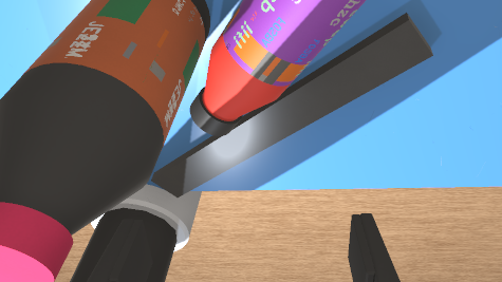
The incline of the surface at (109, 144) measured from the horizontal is 62°.
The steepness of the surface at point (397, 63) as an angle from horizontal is 0°.
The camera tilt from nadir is 46°.
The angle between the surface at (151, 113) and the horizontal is 89°.
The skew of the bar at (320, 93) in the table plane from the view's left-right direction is 44°.
